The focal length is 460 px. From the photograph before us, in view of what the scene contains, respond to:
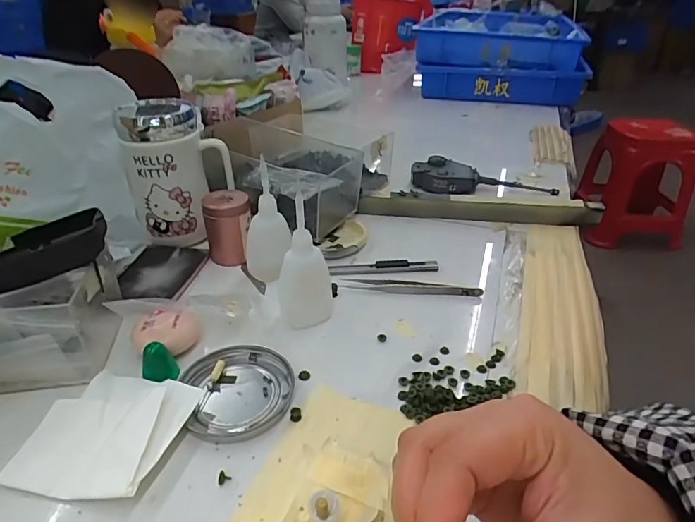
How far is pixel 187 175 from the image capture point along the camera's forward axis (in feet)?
1.51

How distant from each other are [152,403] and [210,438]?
0.138 ft

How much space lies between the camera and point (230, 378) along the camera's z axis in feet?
1.09

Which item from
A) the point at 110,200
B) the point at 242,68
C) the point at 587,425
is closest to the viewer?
the point at 587,425

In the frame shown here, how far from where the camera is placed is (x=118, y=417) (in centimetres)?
29.3

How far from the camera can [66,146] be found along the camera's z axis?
0.46m

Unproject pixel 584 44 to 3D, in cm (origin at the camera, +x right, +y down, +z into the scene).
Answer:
(47.7, -43.6, 93.1)

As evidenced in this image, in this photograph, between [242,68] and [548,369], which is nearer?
[548,369]

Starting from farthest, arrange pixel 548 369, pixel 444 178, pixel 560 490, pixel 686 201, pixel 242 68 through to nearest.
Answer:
pixel 686 201
pixel 242 68
pixel 444 178
pixel 548 369
pixel 560 490

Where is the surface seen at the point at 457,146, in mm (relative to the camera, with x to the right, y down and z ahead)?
(261, -271, 1096)

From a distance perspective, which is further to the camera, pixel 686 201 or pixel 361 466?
pixel 686 201

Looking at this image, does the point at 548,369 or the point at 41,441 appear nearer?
the point at 41,441

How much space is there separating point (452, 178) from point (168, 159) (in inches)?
13.44

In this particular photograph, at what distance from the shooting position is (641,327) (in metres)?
1.71

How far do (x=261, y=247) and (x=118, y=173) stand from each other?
189 mm

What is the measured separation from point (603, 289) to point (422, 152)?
1.10 m

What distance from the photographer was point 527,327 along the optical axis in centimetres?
37.5

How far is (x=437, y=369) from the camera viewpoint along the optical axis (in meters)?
0.34

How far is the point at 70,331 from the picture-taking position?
0.31 metres

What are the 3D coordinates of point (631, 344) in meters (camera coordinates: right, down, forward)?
(1.038, 0.305, 1.689)

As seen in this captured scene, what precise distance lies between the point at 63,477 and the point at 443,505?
227 millimetres

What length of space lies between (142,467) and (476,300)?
0.958ft

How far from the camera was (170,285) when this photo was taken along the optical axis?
42.4cm
